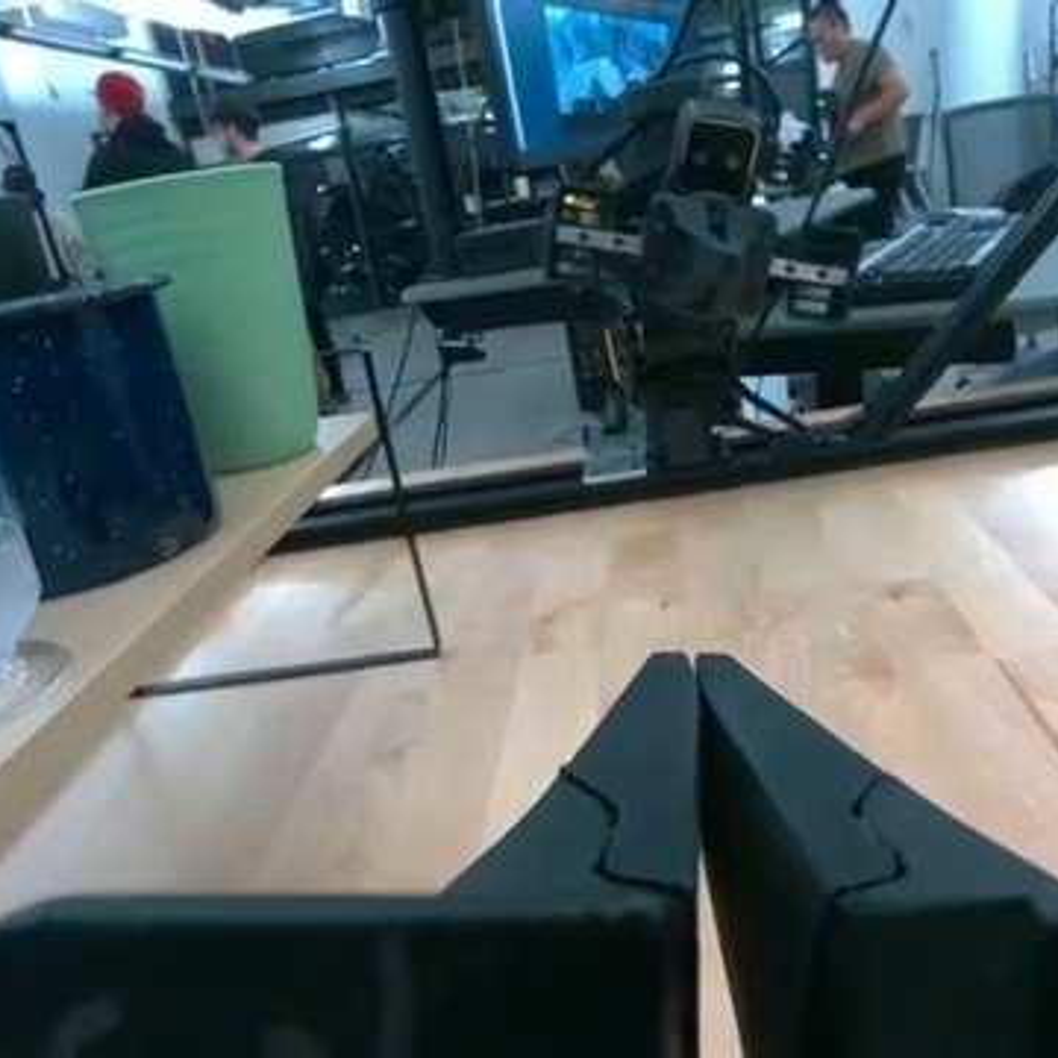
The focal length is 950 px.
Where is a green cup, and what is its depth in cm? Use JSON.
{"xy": [192, 224], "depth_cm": 37.2}
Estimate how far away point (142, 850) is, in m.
0.418
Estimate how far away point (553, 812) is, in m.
0.068
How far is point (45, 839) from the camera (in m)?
0.442
